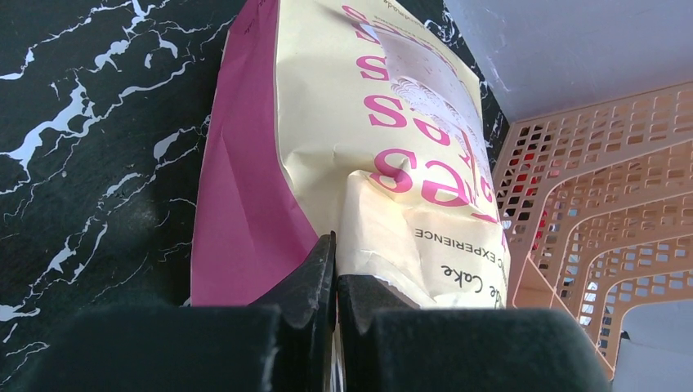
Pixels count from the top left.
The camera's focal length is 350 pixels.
How far from the camera would you say the point at (160, 80) is? Answer in a sentence. -> The distance between the lens and the point at (160, 80) is 26.6 centimeters.
camera to the point at (355, 33) distance pls
Answer in a sentence. -> The point at (355, 33) is at a depth of 17.9 centimeters.
Which is closer to where the photo was taken from, the point at (131, 110) or the point at (288, 169)? Answer in a sentence. -> For the point at (131, 110) versus the point at (288, 169), closer to the camera is the point at (288, 169).
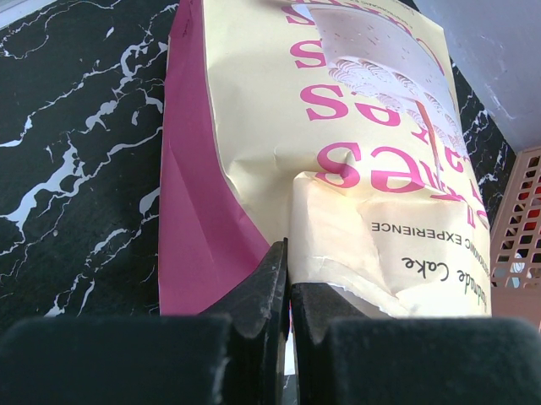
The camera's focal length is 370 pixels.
How far from the camera would you say the point at (184, 145) is? Answer in a sentence. -> The distance between the lens and the point at (184, 145) is 18.7 centimeters.
camera to the point at (275, 64) distance pls
Answer in a sentence. -> The point at (275, 64) is at a depth of 16.6 centimeters.
Which is closer to where the photo was taken from, the point at (492, 77) or the point at (403, 223)? Answer in a sentence. -> For the point at (492, 77) versus the point at (403, 223), closer to the camera is the point at (403, 223).
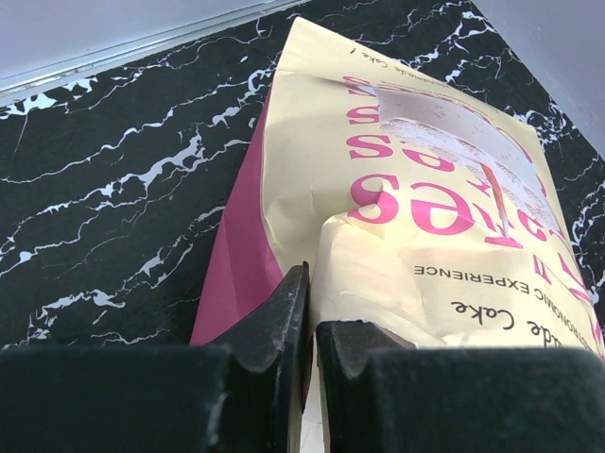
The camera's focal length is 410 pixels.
How far from the camera would you say the point at (352, 86) is? Answer in a sentence. -> The distance between the lens and the point at (352, 86) is 22.2 centimeters.
camera to the point at (74, 178) distance pls
Answer in a sentence. -> The point at (74, 178) is at a depth of 30.1 centimeters.
Which is closer to where the photo was taken from, the point at (27, 195) or the point at (280, 265)? Answer in a sentence. -> For the point at (27, 195) versus the point at (280, 265), closer to the camera is the point at (280, 265).
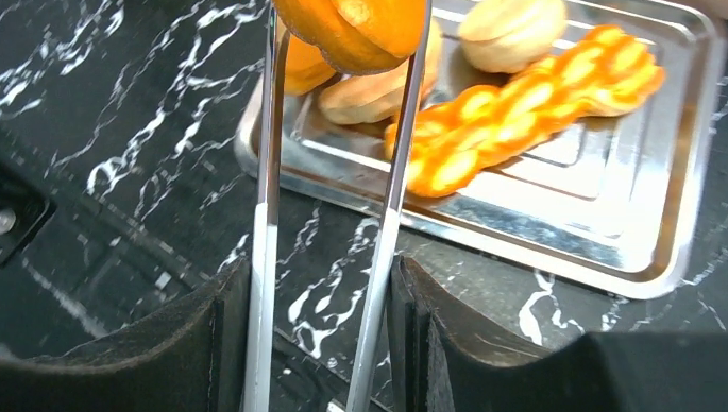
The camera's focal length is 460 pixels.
How far from the camera would you say the point at (107, 81) is? Answer in a sentence. -> The distance between the lens and the point at (107, 81) is 40.1 centimeters.
camera to the point at (246, 382) distance pls
Answer in a sentence. -> The point at (246, 382) is at a depth of 12.5 centimeters.
Which is closer to where the photo was taken from, the point at (467, 161) or the point at (239, 18)? Answer in a sentence. -> For the point at (467, 161) versus the point at (239, 18), closer to the camera is the point at (467, 161).
